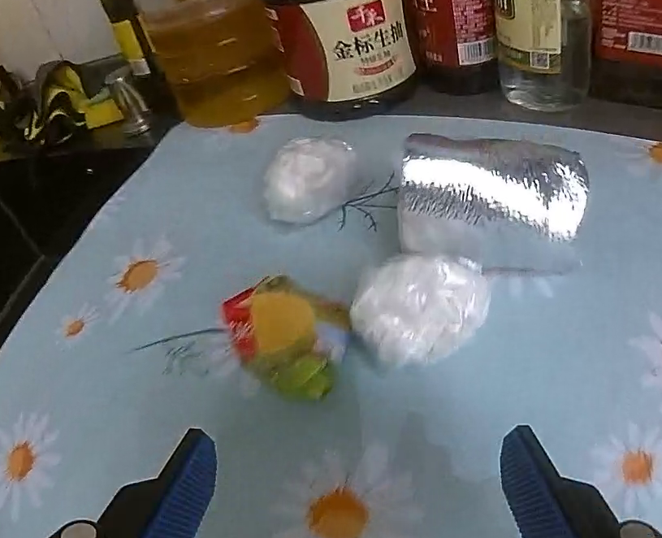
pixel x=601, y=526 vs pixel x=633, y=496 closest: Pixel x=601, y=526.
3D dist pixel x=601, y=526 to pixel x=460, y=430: 11.2 cm.
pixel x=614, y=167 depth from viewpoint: 25.4 cm.
